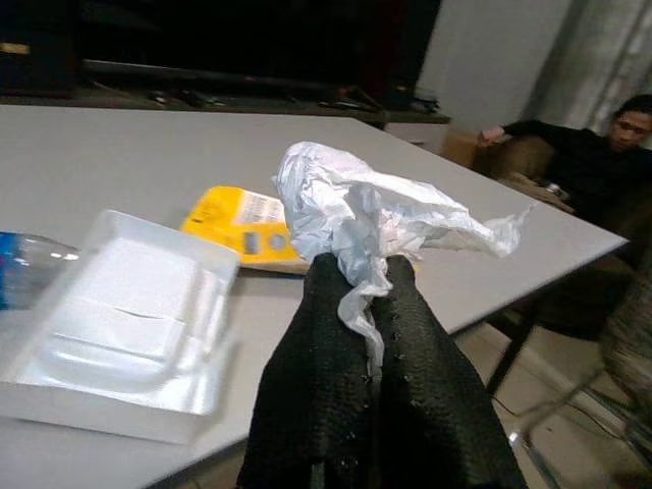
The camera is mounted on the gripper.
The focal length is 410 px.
estimated 3D distance, the spot at (x=39, y=422) to the crumpled white tissue located at (x=357, y=210) - 218 millimeters
range to the spot at (x=39, y=422) - 212 millimeters
closest between the spot at (x=386, y=288) and the spot at (x=450, y=208) - the spot at (x=386, y=288)
est. distance the spot at (x=127, y=453) to the spot at (x=43, y=250) - 154 millimeters
camera range to the spot at (x=215, y=466) - 221 millimeters
closest to lens, the crumpled white tissue located at (x=357, y=210) or the spot at (x=127, y=453) - the crumpled white tissue located at (x=357, y=210)
nearer of the spot at (x=43, y=250) and the spot at (x=345, y=330) - the spot at (x=345, y=330)
the spot at (x=450, y=208)–the spot at (x=215, y=466) distance - 199 millimeters
